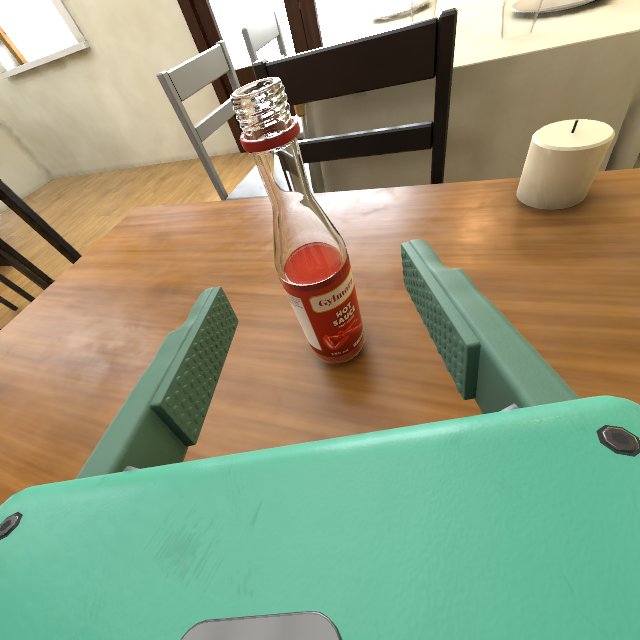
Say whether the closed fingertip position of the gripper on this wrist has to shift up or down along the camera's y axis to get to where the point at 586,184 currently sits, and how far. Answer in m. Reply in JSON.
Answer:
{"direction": "up", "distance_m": 0.108}

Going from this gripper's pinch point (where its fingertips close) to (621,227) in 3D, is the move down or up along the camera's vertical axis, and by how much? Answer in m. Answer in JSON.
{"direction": "up", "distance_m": 0.063}

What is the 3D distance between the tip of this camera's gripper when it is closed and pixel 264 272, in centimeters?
21.0

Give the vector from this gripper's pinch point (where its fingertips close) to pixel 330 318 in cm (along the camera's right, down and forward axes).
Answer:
(1.0, 1.8, 5.1)

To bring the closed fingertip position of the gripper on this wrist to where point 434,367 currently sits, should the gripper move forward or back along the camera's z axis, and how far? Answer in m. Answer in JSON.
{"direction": "forward", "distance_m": 0.077}

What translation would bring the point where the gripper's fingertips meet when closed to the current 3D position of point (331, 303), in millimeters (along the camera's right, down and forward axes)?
(11, 8, 41)

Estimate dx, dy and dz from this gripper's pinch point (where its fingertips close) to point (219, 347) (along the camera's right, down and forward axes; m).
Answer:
(-0.039, 0.030, -0.020)

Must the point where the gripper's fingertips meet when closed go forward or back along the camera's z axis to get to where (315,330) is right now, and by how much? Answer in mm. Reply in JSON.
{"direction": "forward", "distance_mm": 63}

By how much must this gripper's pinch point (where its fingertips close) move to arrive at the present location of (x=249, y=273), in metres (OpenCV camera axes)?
(-0.080, -0.036, 0.203)

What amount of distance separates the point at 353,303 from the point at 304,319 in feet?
0.116

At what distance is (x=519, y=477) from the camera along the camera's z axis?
38 millimetres

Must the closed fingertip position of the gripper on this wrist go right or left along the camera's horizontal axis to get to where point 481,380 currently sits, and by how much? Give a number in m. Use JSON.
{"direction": "right", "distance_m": 0.046}

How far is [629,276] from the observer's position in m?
0.231

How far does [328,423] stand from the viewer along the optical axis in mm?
214

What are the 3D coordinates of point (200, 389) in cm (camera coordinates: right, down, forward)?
(-4.2, 2.5, 10.5)

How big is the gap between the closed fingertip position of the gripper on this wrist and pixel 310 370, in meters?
0.117

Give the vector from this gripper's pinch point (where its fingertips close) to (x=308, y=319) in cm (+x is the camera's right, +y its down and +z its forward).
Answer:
(-0.4, 1.8, 5.5)

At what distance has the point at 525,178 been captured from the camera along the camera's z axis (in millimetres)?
297

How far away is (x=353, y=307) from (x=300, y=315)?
0.037 meters

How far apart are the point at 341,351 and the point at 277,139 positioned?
0.484 feet
